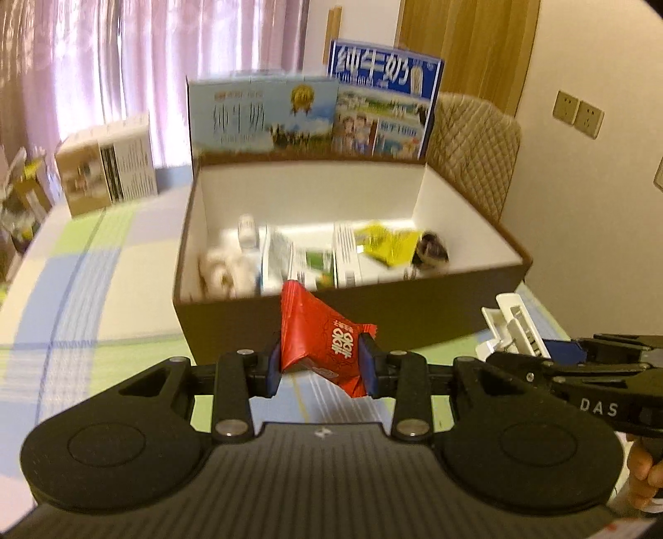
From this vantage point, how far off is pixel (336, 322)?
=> 150 millimeters
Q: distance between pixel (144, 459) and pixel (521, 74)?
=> 1127 millimeters
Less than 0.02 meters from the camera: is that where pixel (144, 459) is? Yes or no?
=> No
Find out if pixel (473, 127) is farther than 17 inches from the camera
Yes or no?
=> Yes
